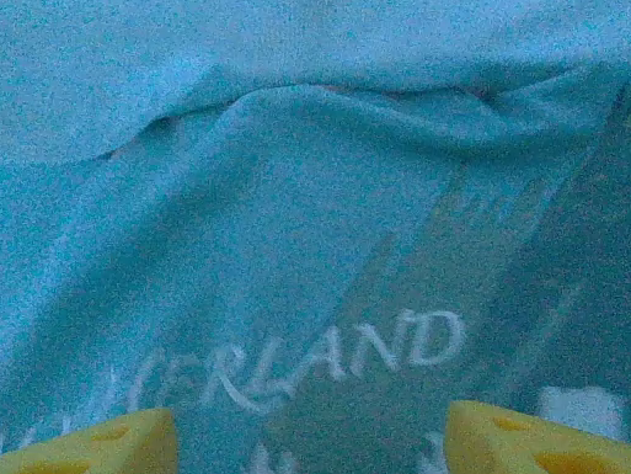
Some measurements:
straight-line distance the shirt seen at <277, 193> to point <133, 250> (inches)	1.9
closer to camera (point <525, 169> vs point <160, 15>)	point <525, 169>
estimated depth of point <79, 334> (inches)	5.4
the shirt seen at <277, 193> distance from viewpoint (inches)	6.2
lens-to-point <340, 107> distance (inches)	6.8
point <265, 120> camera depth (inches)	6.7
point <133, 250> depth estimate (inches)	5.8
